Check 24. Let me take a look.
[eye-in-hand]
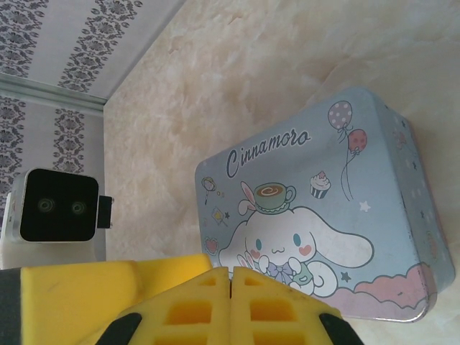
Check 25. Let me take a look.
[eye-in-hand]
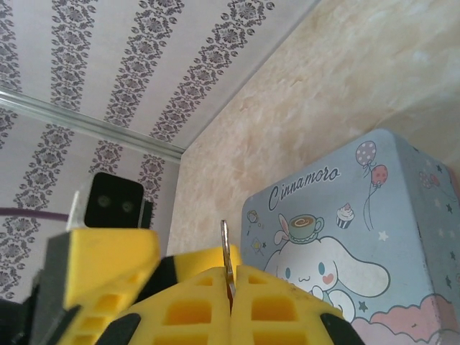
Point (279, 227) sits 24 cm from the camera.
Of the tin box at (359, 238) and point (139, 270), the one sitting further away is the tin box at (359, 238).
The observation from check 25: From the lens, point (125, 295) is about 12 cm away.
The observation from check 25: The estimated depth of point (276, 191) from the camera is 26 cm.
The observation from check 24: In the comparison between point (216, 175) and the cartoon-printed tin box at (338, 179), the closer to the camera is the cartoon-printed tin box at (338, 179).
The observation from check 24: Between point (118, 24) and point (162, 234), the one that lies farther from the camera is point (118, 24).
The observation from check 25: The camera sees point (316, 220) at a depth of 21 cm.
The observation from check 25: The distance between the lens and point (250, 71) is 59 cm.
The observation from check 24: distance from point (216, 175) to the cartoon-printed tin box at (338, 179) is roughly 11 cm
